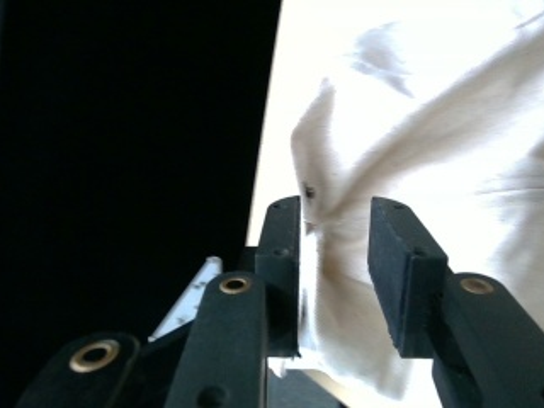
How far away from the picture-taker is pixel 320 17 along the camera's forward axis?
21.12 inches

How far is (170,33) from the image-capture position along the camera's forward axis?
108.2 cm

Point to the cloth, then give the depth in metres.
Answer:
[471, 152], 0.177 metres

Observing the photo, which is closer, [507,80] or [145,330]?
[507,80]

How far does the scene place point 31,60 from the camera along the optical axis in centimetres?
96.0

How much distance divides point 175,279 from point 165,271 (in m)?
0.044

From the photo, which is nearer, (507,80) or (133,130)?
(507,80)

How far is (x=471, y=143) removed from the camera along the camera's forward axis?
17.8 cm

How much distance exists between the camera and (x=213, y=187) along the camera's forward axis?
3.981ft

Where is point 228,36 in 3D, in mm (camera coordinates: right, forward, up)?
(-131, 1156, 519)

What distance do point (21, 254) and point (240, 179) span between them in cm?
63.2

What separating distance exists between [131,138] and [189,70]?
263mm

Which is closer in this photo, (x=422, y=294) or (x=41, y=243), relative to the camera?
(x=422, y=294)

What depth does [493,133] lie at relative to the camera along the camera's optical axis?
0.174m

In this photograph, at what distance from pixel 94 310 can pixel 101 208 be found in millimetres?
300

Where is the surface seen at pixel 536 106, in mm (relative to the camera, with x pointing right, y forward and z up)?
(130, 170, 48)

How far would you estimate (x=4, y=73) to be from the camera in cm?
93.9

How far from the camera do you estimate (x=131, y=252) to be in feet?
3.705
